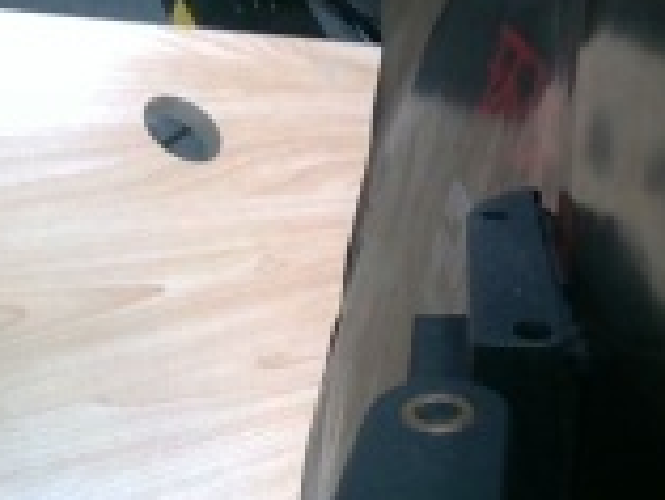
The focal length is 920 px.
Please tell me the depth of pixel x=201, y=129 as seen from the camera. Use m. about 0.572 metres
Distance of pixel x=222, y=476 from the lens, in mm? about 443 millimetres
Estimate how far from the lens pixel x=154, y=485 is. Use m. about 0.423 metres
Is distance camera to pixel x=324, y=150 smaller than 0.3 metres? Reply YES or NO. NO
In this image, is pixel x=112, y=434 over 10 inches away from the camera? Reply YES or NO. YES
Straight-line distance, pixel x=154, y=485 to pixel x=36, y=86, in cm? about 22.8 centimetres
